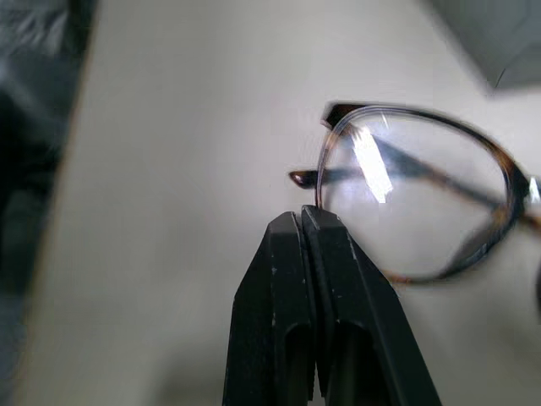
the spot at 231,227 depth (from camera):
11 centimeters
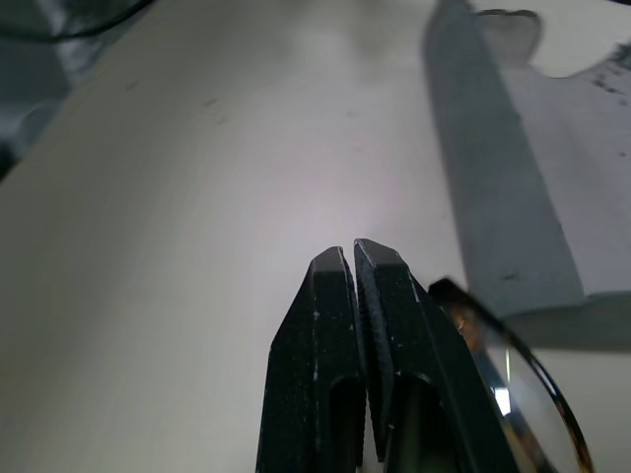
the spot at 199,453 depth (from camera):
9 centimeters
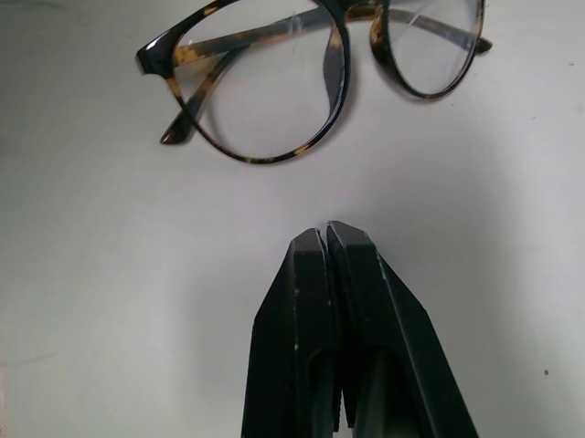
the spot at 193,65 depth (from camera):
12 centimeters
